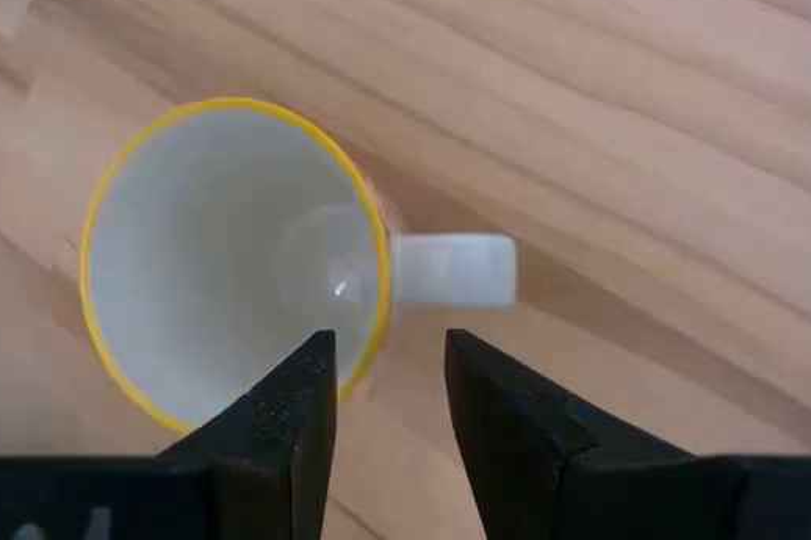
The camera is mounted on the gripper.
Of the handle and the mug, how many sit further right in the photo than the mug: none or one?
One
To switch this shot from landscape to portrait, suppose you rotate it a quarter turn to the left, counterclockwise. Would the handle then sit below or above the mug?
Above
